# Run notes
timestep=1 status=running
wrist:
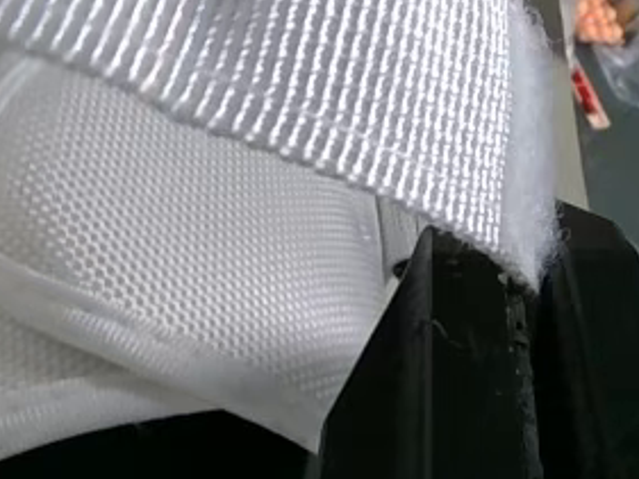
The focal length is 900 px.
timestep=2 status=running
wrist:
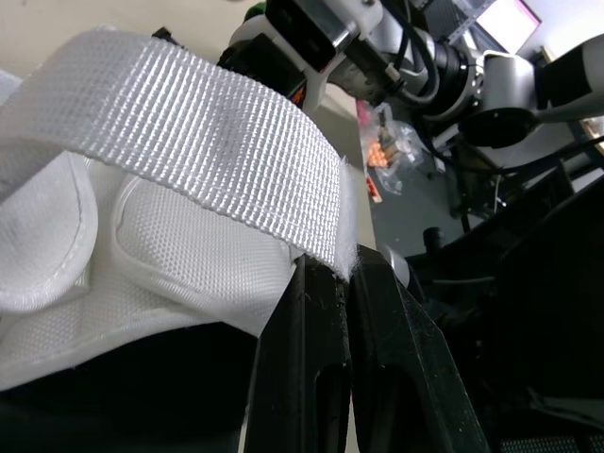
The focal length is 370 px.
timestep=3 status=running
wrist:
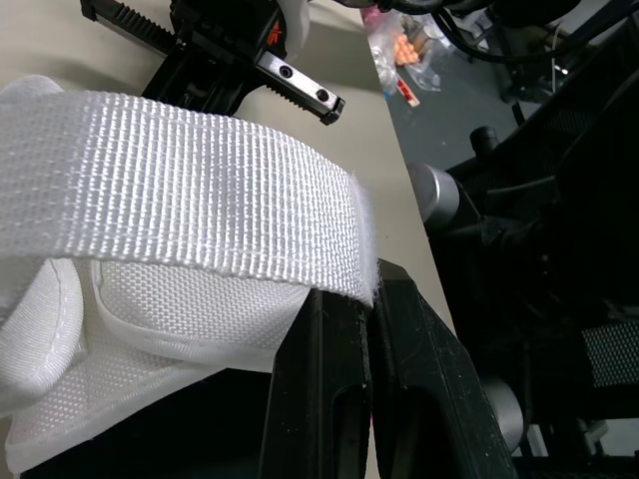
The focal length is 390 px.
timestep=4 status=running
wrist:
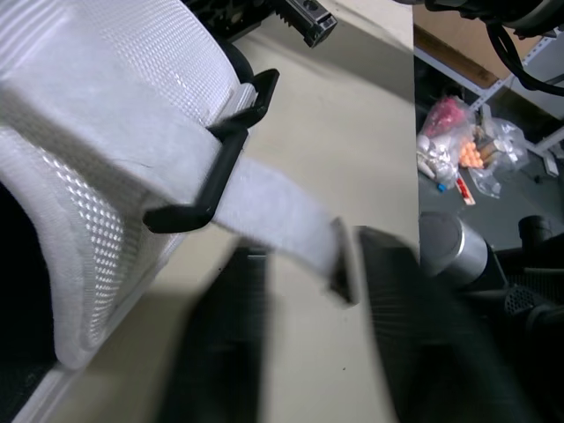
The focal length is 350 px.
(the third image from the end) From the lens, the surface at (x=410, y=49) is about 27 cm away.
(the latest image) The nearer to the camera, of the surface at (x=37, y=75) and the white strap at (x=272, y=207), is the surface at (x=37, y=75).
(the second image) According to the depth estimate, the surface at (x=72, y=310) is 11 cm from the camera.
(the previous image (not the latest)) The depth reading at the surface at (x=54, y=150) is 6 cm.
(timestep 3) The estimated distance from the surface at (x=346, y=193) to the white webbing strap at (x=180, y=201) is 3 cm.
